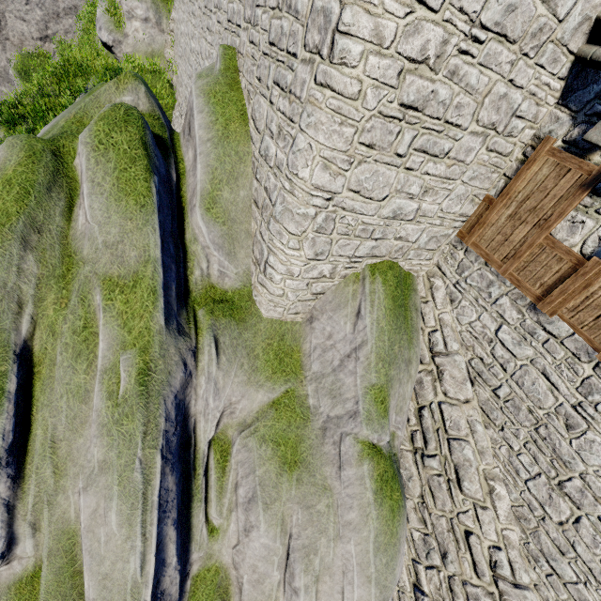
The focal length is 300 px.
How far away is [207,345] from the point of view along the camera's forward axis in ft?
19.2

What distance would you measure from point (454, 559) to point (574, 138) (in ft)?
28.4

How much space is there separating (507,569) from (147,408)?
24.6 feet

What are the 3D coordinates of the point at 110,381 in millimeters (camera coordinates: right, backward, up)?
(-3023, -4777, -1291)

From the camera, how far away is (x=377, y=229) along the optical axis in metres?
5.72

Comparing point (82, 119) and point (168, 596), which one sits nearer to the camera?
point (168, 596)

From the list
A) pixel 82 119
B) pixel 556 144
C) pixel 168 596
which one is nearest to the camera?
pixel 556 144

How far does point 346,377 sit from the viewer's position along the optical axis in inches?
245

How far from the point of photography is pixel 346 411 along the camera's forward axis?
6023mm

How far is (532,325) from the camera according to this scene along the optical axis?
5.52 metres

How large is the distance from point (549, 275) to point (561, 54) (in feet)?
10.9

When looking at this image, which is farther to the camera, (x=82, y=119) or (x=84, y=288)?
(x=82, y=119)

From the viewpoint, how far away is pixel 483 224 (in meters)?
6.18

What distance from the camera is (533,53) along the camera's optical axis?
4.28m

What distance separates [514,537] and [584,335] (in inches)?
167

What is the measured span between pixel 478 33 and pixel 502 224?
10.8 feet

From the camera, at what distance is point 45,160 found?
5.29 metres

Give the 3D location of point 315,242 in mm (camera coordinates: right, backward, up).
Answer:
(278, -5391, 1036)

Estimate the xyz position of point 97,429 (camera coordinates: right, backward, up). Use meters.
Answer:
(-3.17, -4.68, -2.01)

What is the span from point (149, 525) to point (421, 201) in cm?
718

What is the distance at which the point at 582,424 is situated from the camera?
4.94 m

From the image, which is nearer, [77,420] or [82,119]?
[77,420]

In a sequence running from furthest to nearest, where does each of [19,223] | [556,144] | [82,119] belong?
[82,119] > [556,144] > [19,223]
